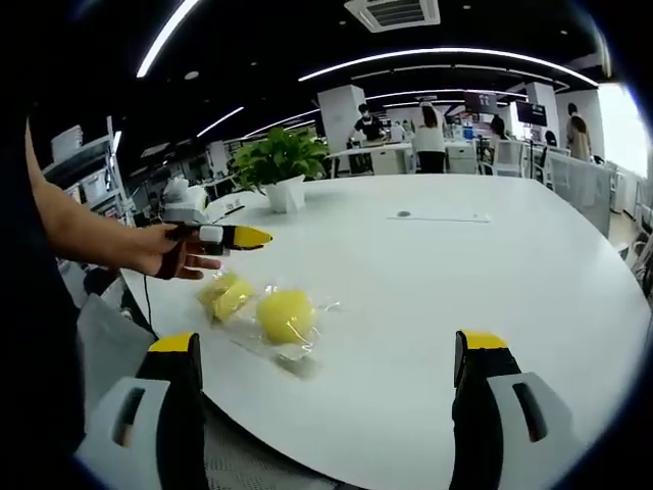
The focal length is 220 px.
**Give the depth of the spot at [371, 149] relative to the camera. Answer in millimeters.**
about 3044 mm

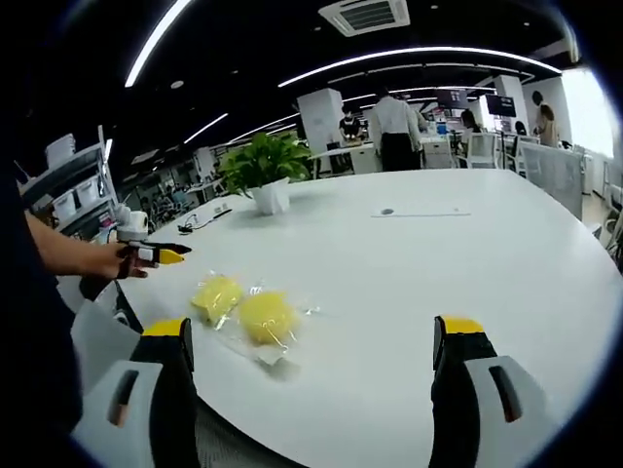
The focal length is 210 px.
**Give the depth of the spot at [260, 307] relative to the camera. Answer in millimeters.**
about 277 mm

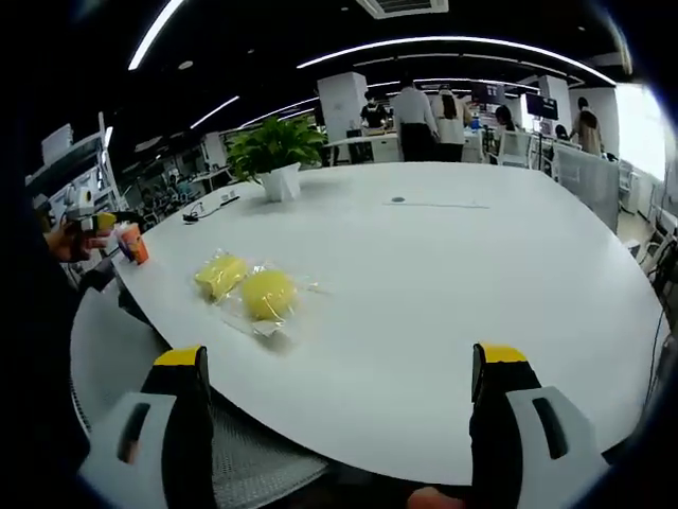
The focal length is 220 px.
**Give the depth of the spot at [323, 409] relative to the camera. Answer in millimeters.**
about 183 mm

